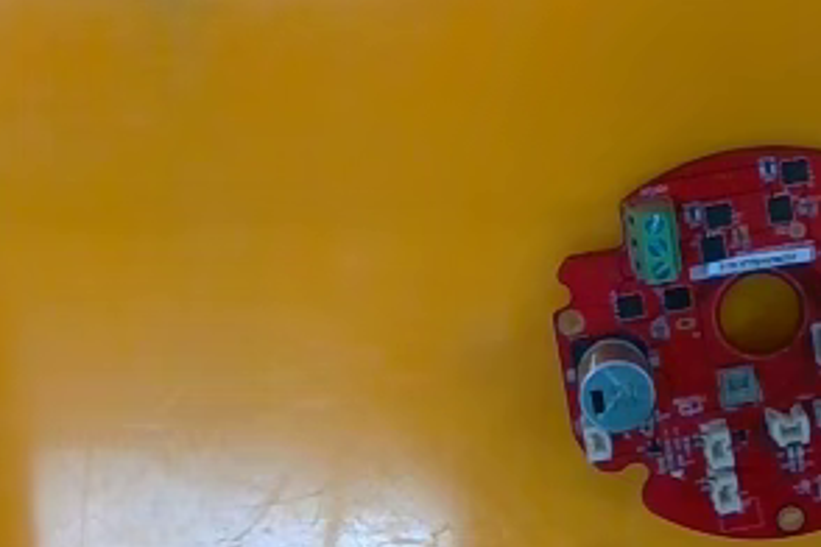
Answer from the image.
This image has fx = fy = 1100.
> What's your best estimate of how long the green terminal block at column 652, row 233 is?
Approx. 18 mm
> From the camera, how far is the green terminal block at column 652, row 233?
Approx. 238 mm
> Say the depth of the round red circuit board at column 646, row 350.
Approx. 246 mm
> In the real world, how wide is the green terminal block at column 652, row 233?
Approx. 11 mm
